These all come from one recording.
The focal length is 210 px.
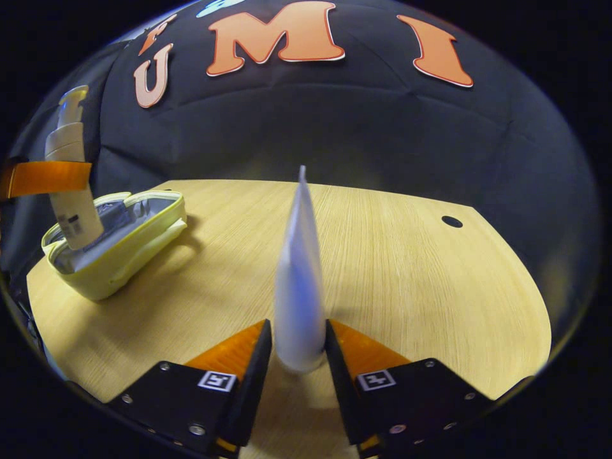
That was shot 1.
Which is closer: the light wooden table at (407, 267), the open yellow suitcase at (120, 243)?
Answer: the open yellow suitcase
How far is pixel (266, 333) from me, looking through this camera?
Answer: 11.9 centimetres
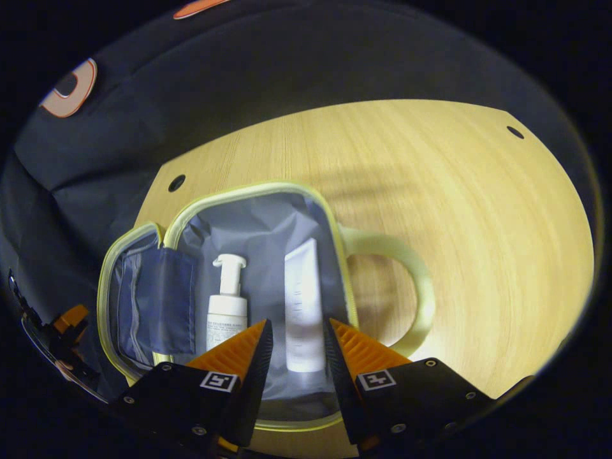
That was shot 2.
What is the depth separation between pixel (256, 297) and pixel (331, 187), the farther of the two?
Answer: 6.2 centimetres
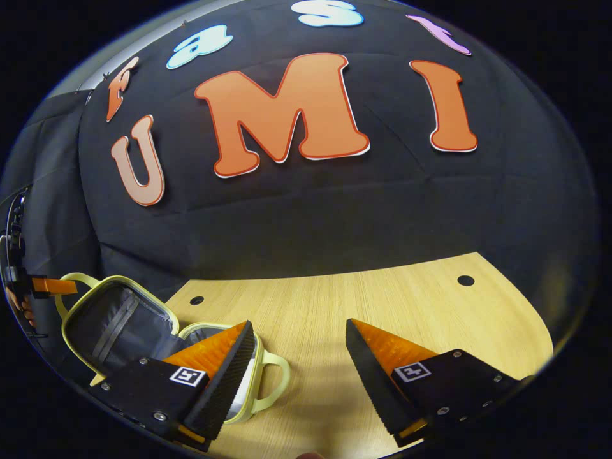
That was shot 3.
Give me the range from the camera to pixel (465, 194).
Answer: 42.5 centimetres
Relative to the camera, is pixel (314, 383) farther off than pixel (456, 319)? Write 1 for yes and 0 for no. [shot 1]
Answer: 0
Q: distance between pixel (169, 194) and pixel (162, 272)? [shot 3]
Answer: 39.7 centimetres
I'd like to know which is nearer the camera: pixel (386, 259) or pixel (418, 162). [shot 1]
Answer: pixel (386, 259)
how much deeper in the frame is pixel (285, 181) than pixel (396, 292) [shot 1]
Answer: 36.5 centimetres
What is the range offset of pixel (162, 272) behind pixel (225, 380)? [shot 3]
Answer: 58.1 centimetres
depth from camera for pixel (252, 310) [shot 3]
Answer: 49.9 centimetres
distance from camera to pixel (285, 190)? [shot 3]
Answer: 47.4 centimetres
